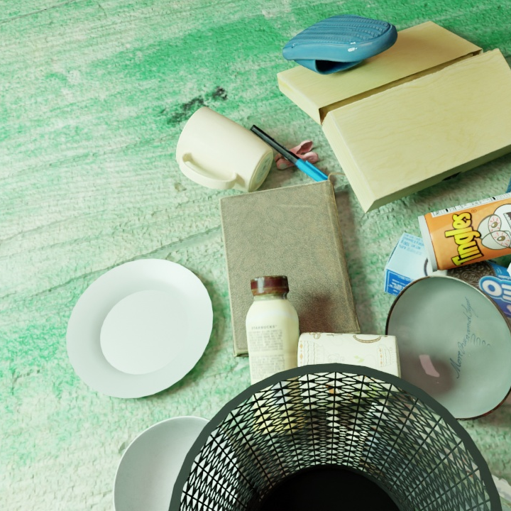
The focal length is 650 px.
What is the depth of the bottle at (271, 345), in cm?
68.2
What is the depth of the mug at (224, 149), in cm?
82.1
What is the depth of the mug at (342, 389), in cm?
67.5
